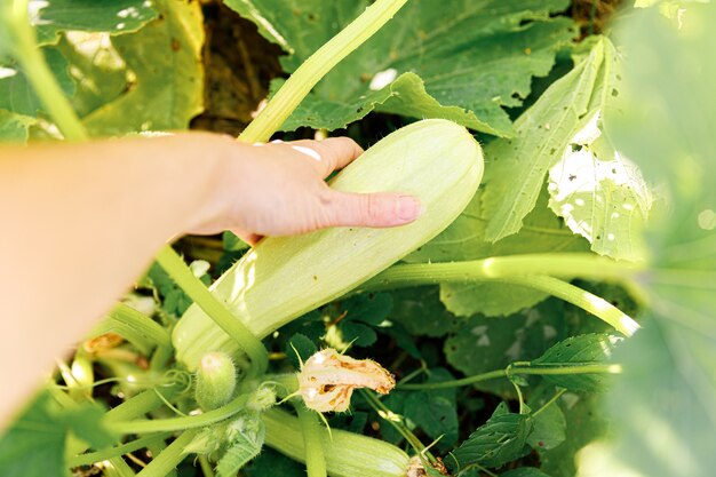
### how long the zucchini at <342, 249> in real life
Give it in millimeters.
253 millimeters

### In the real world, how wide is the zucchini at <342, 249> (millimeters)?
72 millimeters

